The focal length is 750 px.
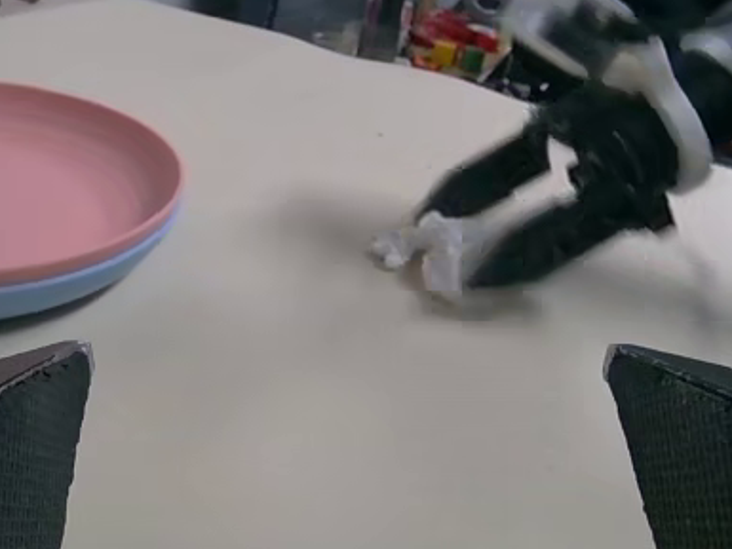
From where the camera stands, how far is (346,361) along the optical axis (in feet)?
0.94

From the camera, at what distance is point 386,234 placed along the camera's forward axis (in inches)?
14.68

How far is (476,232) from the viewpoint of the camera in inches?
14.14

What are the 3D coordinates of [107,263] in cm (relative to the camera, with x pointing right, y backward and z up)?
(-9.7, -27.3, 0.4)

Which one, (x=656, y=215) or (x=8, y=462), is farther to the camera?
(x=656, y=215)

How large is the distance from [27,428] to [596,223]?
11.39 inches

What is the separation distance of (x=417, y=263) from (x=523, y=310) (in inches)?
2.17

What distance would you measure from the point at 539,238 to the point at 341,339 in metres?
0.10

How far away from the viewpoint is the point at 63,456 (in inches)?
3.41

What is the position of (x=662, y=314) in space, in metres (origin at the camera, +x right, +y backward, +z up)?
(0.142, -0.377, -0.020)

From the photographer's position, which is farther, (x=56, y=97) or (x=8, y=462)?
(x=56, y=97)

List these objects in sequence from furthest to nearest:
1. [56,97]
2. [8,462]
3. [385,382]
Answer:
[56,97] > [385,382] > [8,462]

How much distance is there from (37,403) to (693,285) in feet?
1.30

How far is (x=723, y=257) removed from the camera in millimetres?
462

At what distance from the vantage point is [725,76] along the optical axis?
0.33 metres

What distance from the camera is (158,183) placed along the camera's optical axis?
13.49 inches

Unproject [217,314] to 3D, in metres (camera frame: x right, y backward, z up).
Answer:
(-0.059, -0.295, -0.016)

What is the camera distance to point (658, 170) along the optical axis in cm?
31.9

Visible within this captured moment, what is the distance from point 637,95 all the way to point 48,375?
0.957 feet

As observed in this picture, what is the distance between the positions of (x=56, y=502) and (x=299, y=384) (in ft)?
0.61

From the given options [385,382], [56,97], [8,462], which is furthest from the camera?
[56,97]

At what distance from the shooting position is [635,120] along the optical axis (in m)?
0.32

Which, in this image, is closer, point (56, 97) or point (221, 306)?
point (221, 306)
